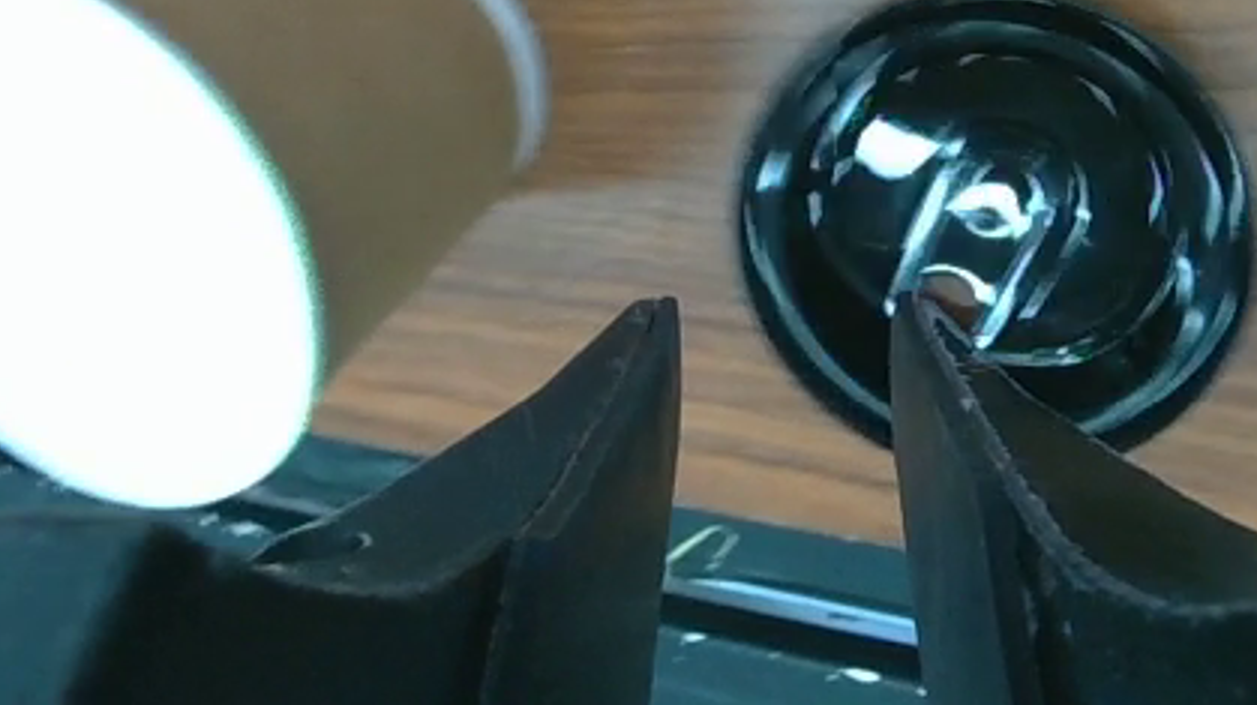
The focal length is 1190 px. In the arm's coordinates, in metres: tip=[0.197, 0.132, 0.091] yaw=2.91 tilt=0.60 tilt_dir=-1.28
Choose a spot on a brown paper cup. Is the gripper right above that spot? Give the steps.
Brown paper cup: pixel (130, 190)
Going straight down, the gripper lands at: (913, 149)
Gap right in the image ≈ -0.095 m
Gap up in the image ≈ 0.008 m, ignoring height (the point only appears below the landing spot because of the viewpoint)
Image right, in the arm's axes = (cos(yaw), sin(yaw)) = (cos(2.91), sin(2.91)) = (-0.973, 0.230)
Image up, in the arm's axes = (-sin(yaw), cos(yaw)) = (-0.230, -0.973)
Move = gap right × image right + gap up × image up = -0.095 × (-0.973, 0.230) + 0.008 × (-0.230, -0.973) = (0.091, -0.030) m
Goal = tip + move = (0.197, 0.132) + (0.091, -0.030) = (0.288, 0.102) m
Length of the move = √(0.091² + (-0.030)²) = 0.096 m
Lined up (within 0.02 m)? 0.096 ≥ 0.02, so no
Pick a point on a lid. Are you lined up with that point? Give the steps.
Lid: pixel (997, 148)
Going straight down, the gripper lands at: (913, 149)
Gap right in the image ≈ 0.015 m
Gap up in the image ≈ 0.001 m
Image right, in the arm's axes = (cos(yaw), sin(yaw)) = (cos(2.91), sin(2.91)) = (-0.973, 0.230)
Image up, in the arm's axes = (-sin(yaw), cos(yaw)) = (-0.230, -0.973)
Move = gap right × image right + gap up × image up = 0.015 × (-0.973, 0.230) + 0.001 × (-0.230, -0.973) = (-0.015, 0.002) m
Goal = tip + move = (0.197, 0.132) + (-0.015, 0.002) = (0.182, 0.134) m
Length of the move = √((-0.015)² + 0.002²) = 0.015 m
Lined up (within 0.02 m)? 0.015 < 0.02, so yes
